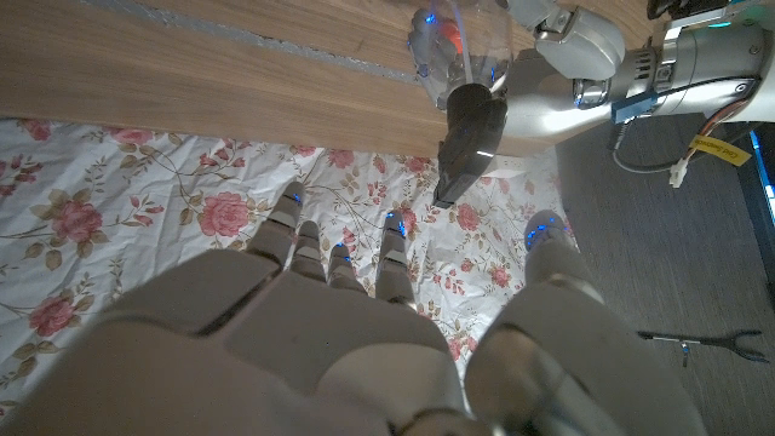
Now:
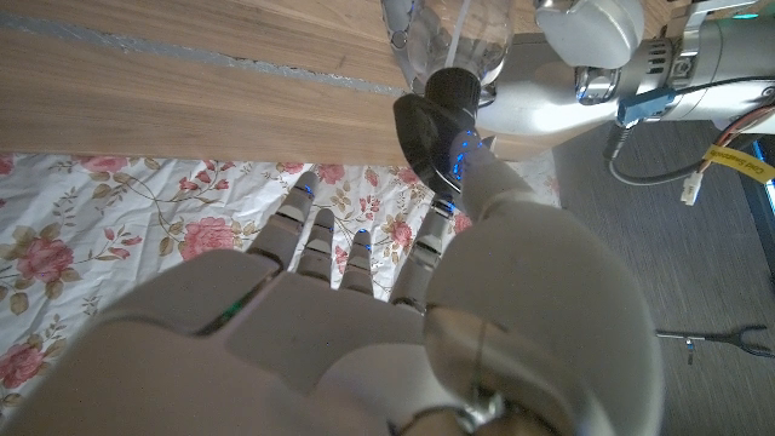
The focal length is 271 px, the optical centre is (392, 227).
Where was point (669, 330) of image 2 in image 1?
[664, 332]
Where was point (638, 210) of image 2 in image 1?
[639, 213]
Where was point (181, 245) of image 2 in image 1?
[199, 216]
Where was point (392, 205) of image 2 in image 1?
[399, 192]
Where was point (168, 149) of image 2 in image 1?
[191, 125]
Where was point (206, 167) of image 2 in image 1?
[225, 145]
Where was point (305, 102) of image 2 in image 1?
[323, 84]
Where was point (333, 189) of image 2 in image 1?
[343, 173]
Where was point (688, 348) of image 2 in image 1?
[683, 351]
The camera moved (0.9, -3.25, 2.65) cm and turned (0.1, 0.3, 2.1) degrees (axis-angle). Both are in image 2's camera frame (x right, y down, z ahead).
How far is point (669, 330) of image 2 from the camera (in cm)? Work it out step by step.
Same point in image 1: (664, 332)
Lens distortion: small, but non-square pixels can throw off triangulation
Estimated depth ~ 147.7 cm
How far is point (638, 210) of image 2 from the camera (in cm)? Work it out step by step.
Same point in image 1: (639, 213)
Lens distortion: small
Without the rotation = (639, 213) rotated by (-0.1, -0.3, -2.1) degrees = (636, 205)
Parallax in y = 205 - 210 = -5 px, too small to triangulate
Estimated depth ~ 153.7 cm
